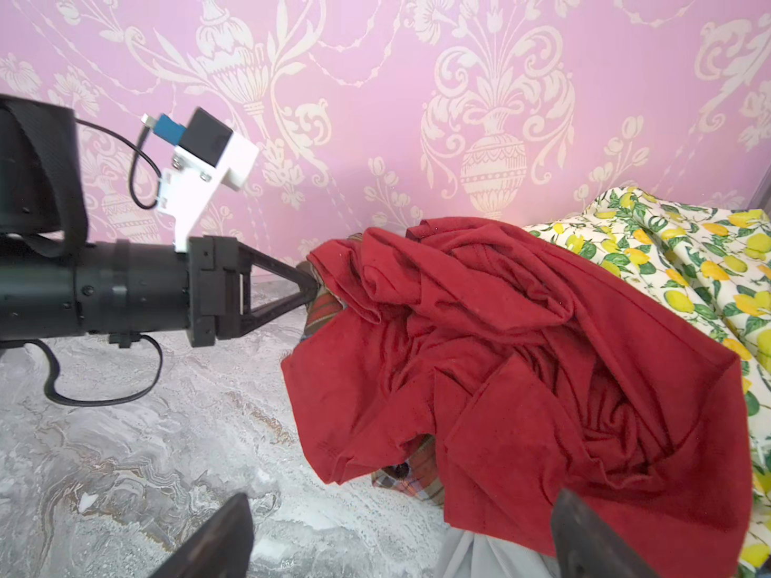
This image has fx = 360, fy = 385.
Input: How far do I shift left or right to line up with the grey cloth seen at (492, 574)? [m]
Output: 0.069 m to the right
Input: Which is the shorter reach from the fingertips, the lemon-print cloth seen at (703, 258) or the plain red cloth seen at (489, 344)?
Output: the plain red cloth
Input: Forward gap along the tool axis between gripper tips and the grey cloth seen at (492, 574)? [m]
Output: approx. 0.084 m
Input: In the end effector's frame, what's the up/down move from the current aim to the grey cloth seen at (492, 574)? [m]
Output: 0.185 m down
